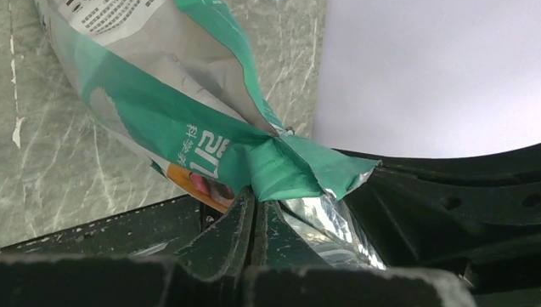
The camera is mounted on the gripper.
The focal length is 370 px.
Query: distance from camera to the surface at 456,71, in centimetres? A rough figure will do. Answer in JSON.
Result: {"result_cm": 70}
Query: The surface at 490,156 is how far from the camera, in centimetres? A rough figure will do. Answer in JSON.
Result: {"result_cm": 18}
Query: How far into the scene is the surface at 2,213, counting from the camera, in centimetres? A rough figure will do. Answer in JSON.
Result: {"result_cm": 37}
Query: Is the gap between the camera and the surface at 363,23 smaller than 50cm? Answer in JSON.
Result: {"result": false}
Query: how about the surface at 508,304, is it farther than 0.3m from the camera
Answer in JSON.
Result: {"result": false}
